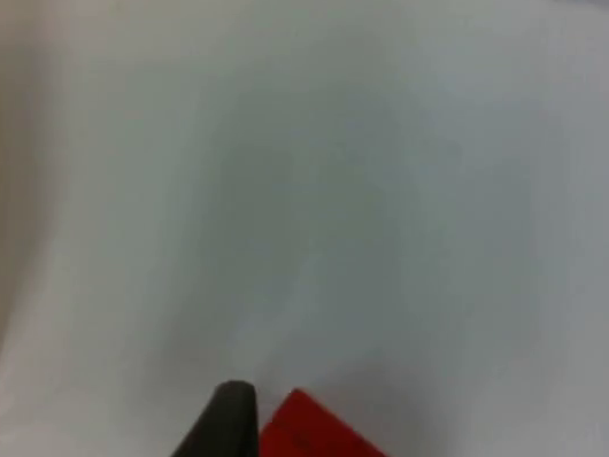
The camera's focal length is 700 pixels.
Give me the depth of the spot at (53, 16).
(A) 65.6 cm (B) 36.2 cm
B
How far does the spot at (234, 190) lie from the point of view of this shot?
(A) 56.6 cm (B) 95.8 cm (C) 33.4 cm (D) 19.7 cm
C
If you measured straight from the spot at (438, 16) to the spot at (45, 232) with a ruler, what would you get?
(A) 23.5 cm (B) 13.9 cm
A
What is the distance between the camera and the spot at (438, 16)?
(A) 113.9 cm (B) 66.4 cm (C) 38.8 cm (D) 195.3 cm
C
